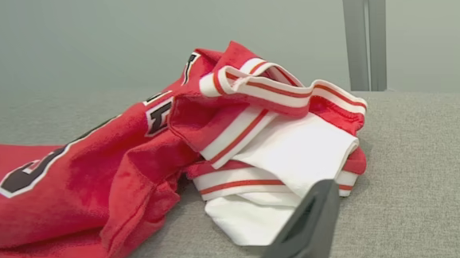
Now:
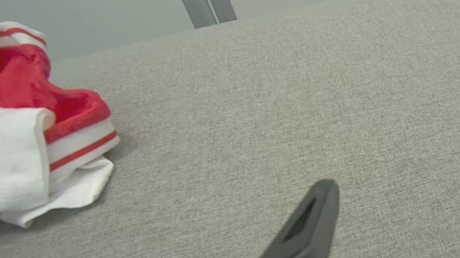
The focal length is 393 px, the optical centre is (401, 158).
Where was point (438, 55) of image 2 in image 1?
out of view
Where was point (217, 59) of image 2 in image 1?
[391, 135]
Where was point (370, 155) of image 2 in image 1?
out of view
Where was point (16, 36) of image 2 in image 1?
[261, 92]
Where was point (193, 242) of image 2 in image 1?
out of view
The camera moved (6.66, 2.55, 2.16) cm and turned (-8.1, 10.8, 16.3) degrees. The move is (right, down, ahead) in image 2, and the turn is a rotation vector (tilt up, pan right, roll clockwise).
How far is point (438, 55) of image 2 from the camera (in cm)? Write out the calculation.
In image 1: out of view, so can't triangulate
Depth by eye ≈ 30.7 cm
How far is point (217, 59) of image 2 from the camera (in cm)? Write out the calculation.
In image 1: (391, 135)
Lens distortion: small
With the camera's turn undone = (391, 135) rotated by (8.1, -10.8, -16.3) degrees = (301, 92)
Disparity in x = 301 − 217 = 84 px
Pixels from centre = 301 − 401 = -100 px
Depth = (focal length × move right − pixels from centre × move ahead) / disparity = (393 × 6.66 − (-100) × 2.16) / 84 = (2617.38 − (-216)) / 84 = 2833.38 / 84 = 33.7 cm
